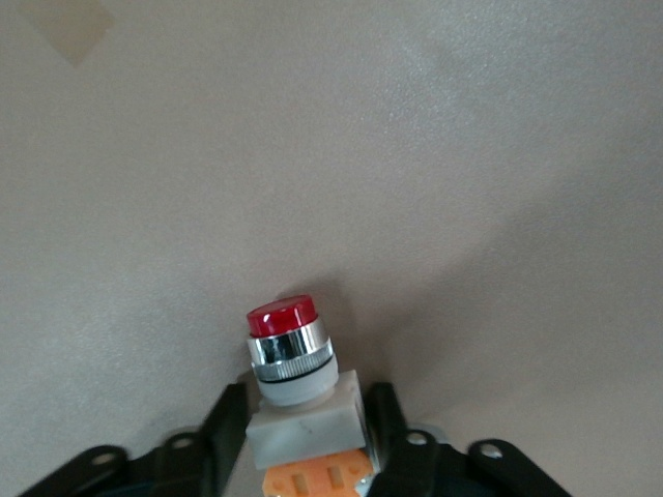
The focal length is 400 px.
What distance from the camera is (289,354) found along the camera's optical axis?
0.414 feet

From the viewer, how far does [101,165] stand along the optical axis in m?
0.147

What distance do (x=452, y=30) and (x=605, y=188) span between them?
0.076 m

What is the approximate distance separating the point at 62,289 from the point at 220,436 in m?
0.085

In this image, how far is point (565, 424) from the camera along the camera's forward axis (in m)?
0.147

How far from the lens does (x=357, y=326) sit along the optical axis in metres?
0.148

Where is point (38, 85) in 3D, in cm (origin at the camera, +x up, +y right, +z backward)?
(6.1, -10.8, -14.6)

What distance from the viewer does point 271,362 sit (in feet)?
0.417

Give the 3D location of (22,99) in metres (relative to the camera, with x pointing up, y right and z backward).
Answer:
(0.056, -0.115, -0.147)

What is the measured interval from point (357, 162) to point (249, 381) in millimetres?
92

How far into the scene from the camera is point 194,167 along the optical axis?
0.146 metres

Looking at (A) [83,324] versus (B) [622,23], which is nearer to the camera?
(B) [622,23]

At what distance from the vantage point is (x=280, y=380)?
127 millimetres

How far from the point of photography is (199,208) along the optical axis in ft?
0.482

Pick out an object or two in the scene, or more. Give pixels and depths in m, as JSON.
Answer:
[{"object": "small red button", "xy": [294, 366], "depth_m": 0.126}]

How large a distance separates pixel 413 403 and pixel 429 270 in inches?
1.98
